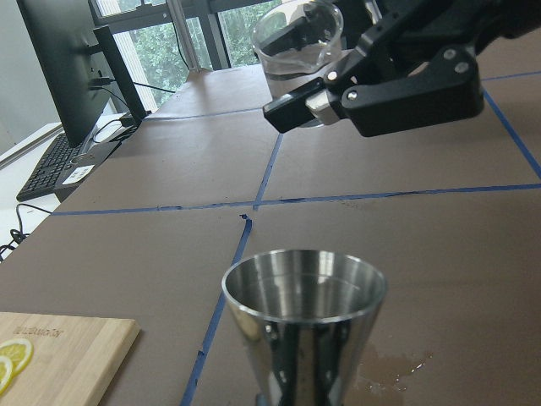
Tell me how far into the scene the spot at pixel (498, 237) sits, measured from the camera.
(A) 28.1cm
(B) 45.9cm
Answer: B
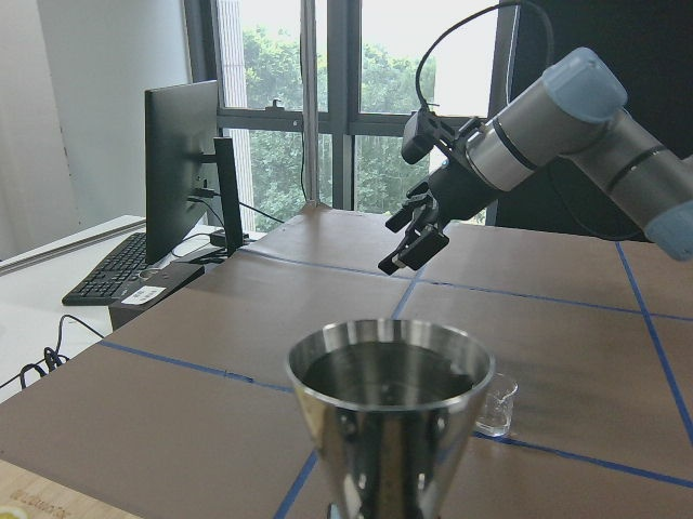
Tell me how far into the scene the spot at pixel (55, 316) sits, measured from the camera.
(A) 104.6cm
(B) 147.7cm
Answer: A
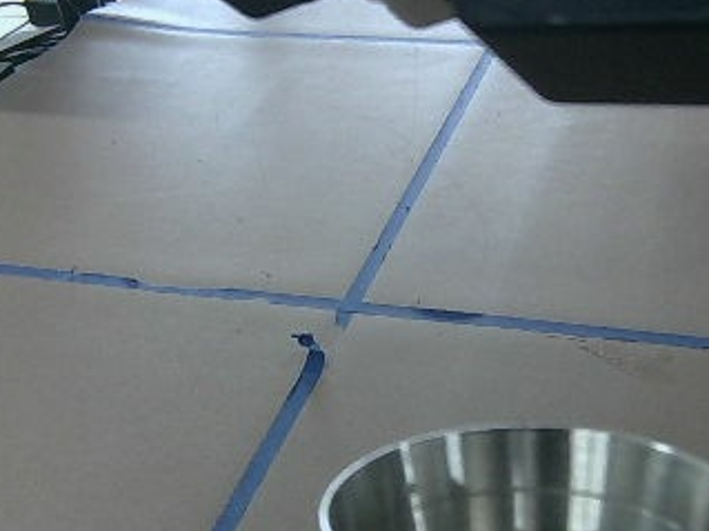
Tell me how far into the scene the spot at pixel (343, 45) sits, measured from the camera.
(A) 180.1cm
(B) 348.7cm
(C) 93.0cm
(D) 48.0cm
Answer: C
